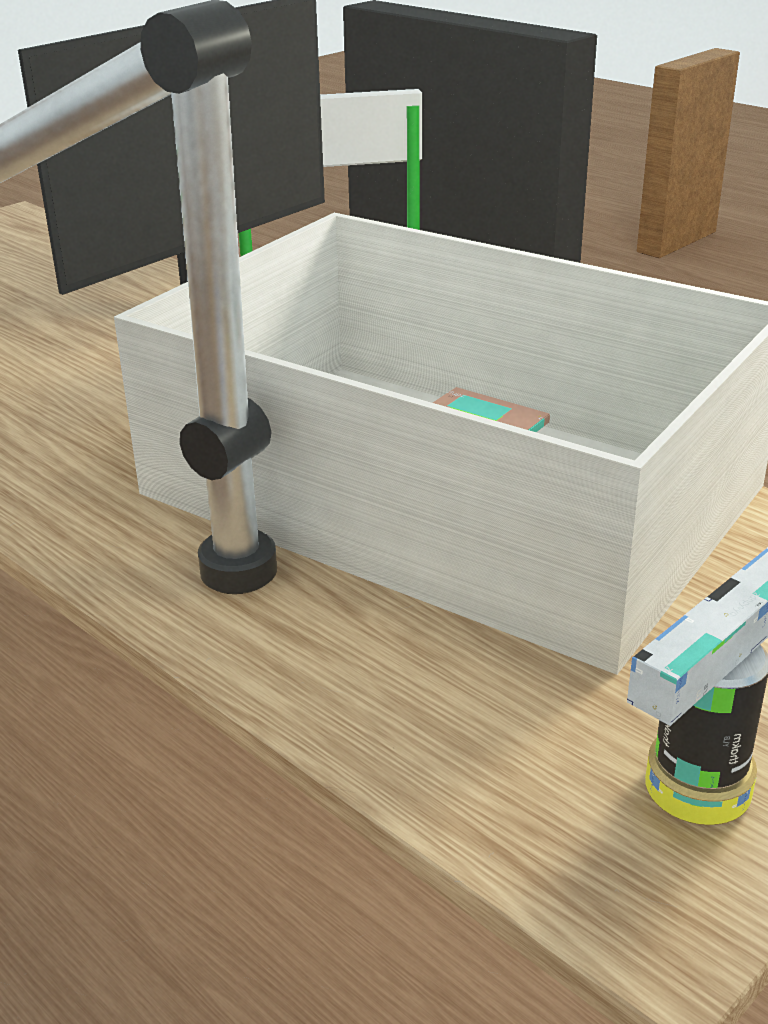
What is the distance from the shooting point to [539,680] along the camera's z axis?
1104 mm

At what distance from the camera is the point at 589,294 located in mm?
1391

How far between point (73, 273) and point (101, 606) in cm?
59.4

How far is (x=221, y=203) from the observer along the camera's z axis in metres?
1.023

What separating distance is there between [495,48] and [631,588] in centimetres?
231.6

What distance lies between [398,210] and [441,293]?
6.805 ft

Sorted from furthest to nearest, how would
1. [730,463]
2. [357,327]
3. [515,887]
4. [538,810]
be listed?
[357,327]
[730,463]
[538,810]
[515,887]

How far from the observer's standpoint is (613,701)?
1.078 meters

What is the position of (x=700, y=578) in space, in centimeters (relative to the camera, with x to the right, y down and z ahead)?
(32.5, 6.8, 123.5)

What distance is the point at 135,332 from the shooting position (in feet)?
4.166

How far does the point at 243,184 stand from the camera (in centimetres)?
178.7

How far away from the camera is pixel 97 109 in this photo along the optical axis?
1.038 m

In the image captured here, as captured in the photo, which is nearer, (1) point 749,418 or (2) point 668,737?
(2) point 668,737

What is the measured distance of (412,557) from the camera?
119.0cm

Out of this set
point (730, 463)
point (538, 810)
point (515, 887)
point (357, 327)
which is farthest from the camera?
point (357, 327)

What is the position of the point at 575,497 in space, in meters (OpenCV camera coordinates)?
(0.166, -0.013, 1.043)

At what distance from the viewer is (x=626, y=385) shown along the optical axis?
1419 mm

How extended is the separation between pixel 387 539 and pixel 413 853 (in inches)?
13.93

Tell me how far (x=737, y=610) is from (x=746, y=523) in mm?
467

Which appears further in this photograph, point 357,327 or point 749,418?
point 357,327

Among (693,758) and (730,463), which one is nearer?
(693,758)

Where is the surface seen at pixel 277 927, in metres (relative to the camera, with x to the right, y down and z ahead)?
(-0.157, 0.612, 1.772)

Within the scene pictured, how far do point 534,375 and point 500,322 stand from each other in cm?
7.8
